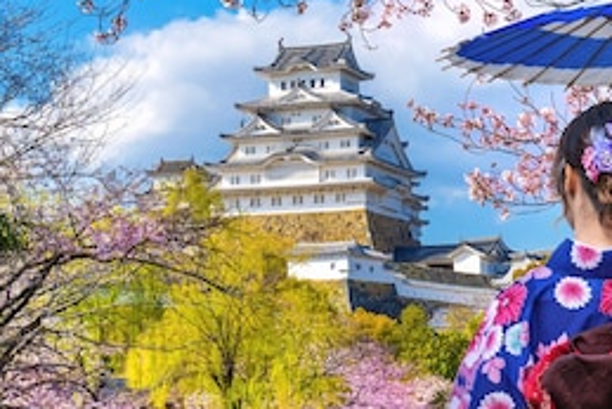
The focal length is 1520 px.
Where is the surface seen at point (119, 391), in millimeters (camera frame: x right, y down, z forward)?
(-3186, 3186, 26008)

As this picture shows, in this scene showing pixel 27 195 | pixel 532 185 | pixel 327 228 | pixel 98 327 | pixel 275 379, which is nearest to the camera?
pixel 532 185

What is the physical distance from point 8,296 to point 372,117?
4264 centimetres

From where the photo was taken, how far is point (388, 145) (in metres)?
54.8

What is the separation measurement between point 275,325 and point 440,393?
317 inches

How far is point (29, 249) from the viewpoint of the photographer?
13.3m

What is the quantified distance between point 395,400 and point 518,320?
27284mm

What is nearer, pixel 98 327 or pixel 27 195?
pixel 27 195

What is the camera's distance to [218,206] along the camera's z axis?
24.0 meters

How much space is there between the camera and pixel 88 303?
15893 millimetres

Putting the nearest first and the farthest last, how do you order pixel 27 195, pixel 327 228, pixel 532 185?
pixel 532 185, pixel 27 195, pixel 327 228

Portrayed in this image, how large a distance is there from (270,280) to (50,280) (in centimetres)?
1152

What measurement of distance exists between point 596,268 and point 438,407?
94.7ft

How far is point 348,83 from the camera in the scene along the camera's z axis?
56191mm

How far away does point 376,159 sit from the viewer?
52.9m

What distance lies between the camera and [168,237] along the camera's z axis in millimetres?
13739

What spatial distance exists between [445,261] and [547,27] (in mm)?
47561

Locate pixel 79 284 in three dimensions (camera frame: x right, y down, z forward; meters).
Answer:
(-2.04, 0.72, 13.69)

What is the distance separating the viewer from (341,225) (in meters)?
52.1

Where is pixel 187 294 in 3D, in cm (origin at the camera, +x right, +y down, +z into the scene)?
(-171, 130, 2207)

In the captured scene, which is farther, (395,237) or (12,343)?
(395,237)

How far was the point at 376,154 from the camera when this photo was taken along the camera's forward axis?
53.5 metres
